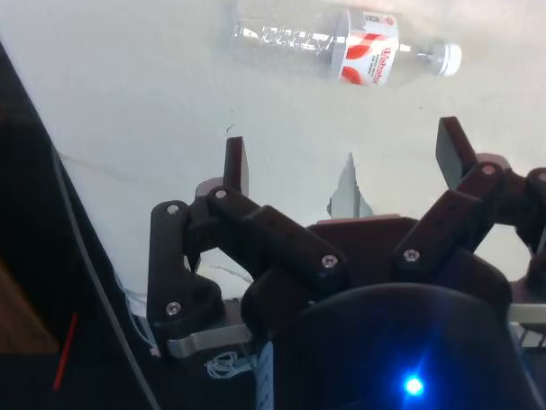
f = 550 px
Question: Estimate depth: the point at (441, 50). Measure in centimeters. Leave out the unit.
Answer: 55.0

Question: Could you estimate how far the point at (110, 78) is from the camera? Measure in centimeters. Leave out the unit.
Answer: 61.8

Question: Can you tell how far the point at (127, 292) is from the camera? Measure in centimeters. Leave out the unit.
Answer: 93.7

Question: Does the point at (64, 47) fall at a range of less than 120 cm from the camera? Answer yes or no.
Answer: Yes

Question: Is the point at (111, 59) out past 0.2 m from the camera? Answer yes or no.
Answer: Yes

